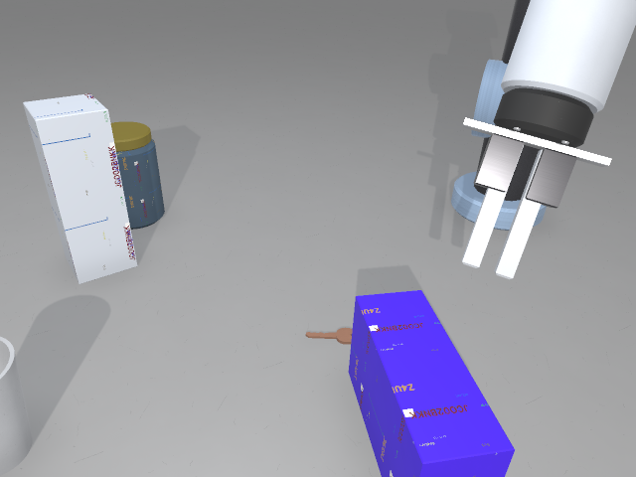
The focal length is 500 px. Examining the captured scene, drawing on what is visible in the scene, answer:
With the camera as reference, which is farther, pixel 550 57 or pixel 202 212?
pixel 202 212

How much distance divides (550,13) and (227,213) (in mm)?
501

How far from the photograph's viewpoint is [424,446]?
30.7 cm

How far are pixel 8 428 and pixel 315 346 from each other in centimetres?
26.6

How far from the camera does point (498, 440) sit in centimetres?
31.2

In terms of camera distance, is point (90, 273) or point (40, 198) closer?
point (90, 273)

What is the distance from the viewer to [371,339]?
39.1cm

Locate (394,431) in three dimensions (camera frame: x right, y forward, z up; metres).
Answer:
(0.053, 0.349, -0.134)

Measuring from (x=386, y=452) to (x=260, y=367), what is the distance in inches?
6.14

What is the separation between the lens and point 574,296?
59.3cm

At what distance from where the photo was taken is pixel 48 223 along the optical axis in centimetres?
69.3

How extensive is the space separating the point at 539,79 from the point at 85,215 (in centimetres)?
45.9

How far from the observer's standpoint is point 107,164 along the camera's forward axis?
1.758ft

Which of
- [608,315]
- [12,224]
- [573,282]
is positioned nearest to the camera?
[608,315]

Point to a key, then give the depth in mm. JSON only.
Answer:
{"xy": [338, 335], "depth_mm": 518}

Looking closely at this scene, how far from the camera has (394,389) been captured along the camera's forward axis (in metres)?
0.344

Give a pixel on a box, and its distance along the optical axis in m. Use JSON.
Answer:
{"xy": [82, 184], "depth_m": 0.530}

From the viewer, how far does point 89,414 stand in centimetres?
42.9

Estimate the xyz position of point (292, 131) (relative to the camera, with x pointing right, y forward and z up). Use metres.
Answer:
(-0.052, 1.034, 0.220)
